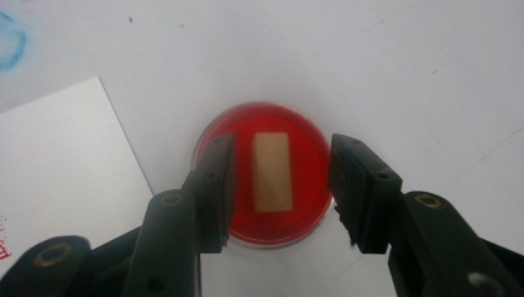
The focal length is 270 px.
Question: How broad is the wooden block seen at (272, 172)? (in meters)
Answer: 0.016m

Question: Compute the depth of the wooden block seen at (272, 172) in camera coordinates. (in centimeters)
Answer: 11.9cm

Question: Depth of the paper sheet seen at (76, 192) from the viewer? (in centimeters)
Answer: 13.9cm

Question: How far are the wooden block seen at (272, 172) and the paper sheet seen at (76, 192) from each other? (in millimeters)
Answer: 104mm

